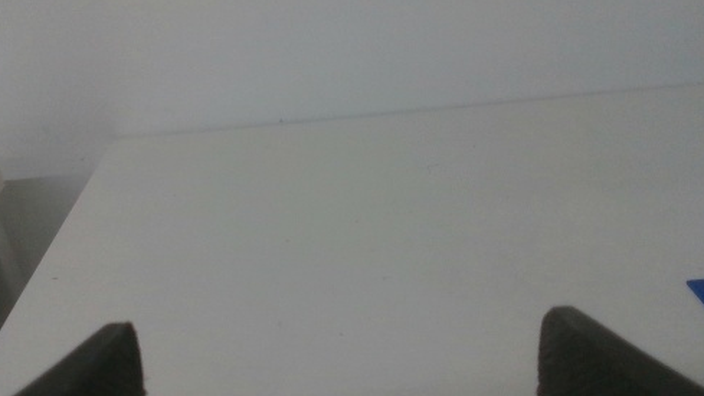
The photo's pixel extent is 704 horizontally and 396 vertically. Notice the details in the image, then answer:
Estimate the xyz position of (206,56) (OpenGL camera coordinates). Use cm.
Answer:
(-13.1, 12.8, -58.5)

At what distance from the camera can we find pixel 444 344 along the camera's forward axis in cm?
35.1

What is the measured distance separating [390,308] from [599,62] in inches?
14.38

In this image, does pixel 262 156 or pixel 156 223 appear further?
pixel 262 156

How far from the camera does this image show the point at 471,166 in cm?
52.8

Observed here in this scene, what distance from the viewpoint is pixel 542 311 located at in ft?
1.211

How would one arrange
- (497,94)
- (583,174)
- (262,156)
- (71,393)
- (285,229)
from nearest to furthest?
1. (71,393)
2. (285,229)
3. (583,174)
4. (262,156)
5. (497,94)

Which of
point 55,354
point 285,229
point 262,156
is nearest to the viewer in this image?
point 55,354

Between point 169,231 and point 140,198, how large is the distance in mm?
68

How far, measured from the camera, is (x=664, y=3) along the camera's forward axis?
1.943 feet

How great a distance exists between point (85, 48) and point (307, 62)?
0.198 meters

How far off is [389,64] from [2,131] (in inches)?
14.55

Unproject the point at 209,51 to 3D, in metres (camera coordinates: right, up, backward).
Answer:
(-0.128, 0.132, -0.582)

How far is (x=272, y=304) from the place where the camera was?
38.9 cm

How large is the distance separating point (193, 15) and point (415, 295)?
0.331 meters

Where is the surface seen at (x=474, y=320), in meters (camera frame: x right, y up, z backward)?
(0.068, -0.068, -0.366)

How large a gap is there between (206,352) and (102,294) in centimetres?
9.8

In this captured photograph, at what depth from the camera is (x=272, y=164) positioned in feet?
1.831

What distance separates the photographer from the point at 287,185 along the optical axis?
521 mm

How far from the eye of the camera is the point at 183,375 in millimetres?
343

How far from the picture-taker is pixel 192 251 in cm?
44.6

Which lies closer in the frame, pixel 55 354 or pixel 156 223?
pixel 55 354

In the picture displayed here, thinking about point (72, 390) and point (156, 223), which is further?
point (156, 223)
